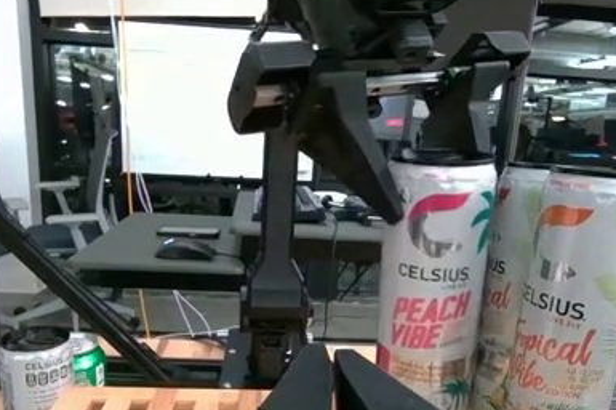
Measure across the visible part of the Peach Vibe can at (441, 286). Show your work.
Real span ≈ 5.5 cm
Opposite edges: (382, 280), (480, 291)
Span in the image = sqrt((480 - 382)^2 + (291 - 280)^2) = 99 px
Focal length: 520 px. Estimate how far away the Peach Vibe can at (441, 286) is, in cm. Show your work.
Distance from the camera = focal length * real span / span in the image = 520 * 5.5 / 99 = 28.9 cm
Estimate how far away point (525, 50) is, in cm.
30.7
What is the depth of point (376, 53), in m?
0.282
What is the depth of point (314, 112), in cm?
26.8
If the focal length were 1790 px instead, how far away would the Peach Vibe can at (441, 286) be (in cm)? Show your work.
Distance from the camera = focal length * real span / span in the image = 1790 * 5.5 / 99 = 99.4 cm
